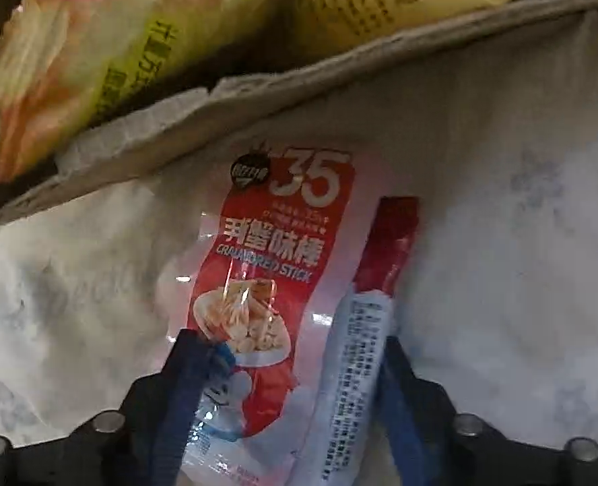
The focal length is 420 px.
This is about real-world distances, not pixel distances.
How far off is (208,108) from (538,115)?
0.131 m

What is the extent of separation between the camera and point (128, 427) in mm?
74

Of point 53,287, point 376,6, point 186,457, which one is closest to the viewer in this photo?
point 376,6

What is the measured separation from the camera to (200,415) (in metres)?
0.108

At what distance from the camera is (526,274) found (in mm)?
120

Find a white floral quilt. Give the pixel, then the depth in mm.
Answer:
(588,280), 118 mm

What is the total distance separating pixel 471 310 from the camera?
11.9 centimetres

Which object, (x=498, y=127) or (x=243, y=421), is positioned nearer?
(x=243, y=421)

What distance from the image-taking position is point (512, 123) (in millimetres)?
131

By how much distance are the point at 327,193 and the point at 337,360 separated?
4.5cm

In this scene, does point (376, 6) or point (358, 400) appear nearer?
point (376, 6)

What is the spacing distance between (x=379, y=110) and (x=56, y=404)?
0.150 meters

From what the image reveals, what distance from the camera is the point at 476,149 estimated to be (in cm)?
12.9

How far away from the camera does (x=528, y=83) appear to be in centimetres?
13.4

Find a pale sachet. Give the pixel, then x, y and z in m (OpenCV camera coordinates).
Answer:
[352,374], at (0.014, 0.035, 0.106)

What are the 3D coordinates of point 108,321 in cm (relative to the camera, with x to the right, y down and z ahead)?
(-6.2, 2.6, 12.4)

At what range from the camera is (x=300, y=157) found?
122mm

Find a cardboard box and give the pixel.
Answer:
(258, 104)

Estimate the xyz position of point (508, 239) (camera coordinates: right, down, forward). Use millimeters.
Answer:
(68, -1, 123)
